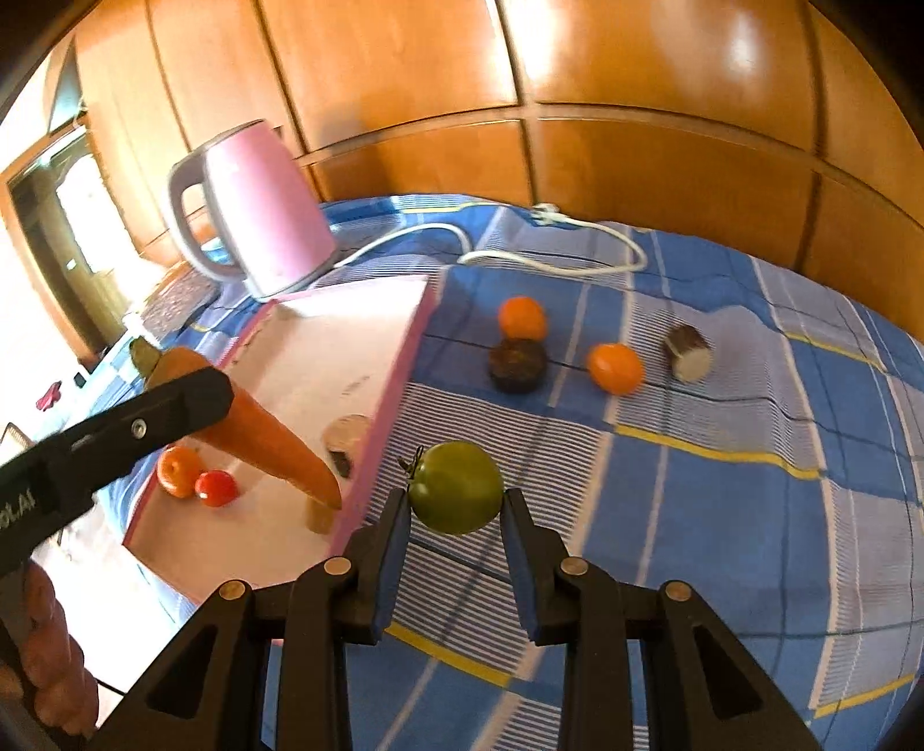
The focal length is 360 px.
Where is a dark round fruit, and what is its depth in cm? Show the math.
Position in the image: (518, 363)
Opposite edges: (488, 366), (546, 366)
Apparent size = 546 - 488 = 58 px
Real size ≈ 3.8 cm
Distance from the camera = focal length × real size / apparent size = 360 × 3.8 / 58 = 23.6 cm
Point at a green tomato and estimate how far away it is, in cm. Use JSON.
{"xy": [457, 483], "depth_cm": 11.0}
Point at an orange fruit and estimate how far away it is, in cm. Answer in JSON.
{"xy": [614, 366], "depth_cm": 20.6}
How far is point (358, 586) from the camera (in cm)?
7.2
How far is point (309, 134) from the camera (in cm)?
42.8
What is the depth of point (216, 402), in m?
0.098
